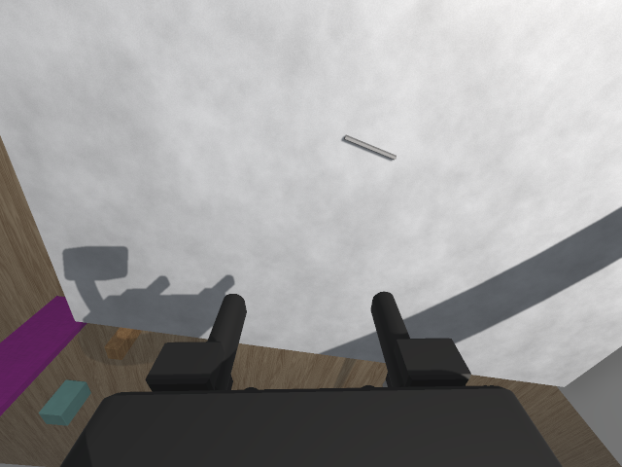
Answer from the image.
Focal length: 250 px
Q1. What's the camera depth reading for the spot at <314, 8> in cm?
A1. About 19.3 cm.

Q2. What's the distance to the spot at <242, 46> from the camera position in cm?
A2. About 20.6 cm.

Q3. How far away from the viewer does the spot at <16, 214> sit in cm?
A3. About 123.2 cm.

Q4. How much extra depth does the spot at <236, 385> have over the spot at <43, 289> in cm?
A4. About 55.4 cm.

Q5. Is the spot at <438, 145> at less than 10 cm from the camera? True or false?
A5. False.

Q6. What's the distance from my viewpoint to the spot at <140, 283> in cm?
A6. About 34.1 cm.

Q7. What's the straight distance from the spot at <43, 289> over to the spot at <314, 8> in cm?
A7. About 213.4 cm.

